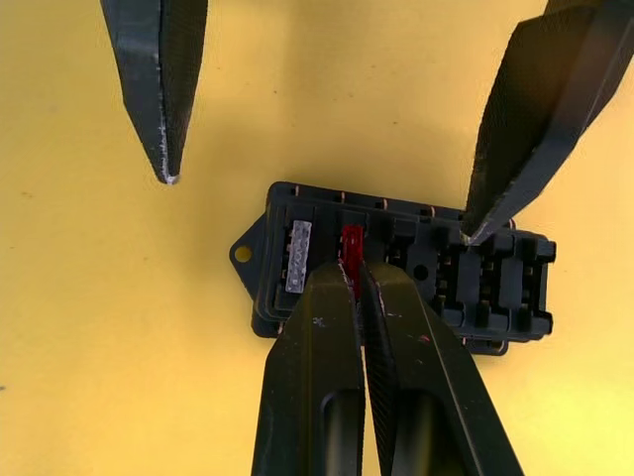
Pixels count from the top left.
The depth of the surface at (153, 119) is 7.4cm.
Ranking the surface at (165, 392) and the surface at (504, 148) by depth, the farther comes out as the surface at (165, 392).
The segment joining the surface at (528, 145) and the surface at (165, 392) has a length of 11.7cm.
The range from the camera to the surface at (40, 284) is 11.5cm.
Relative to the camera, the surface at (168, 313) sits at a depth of 12.1cm.
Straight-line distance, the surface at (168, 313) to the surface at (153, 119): 6.7cm.
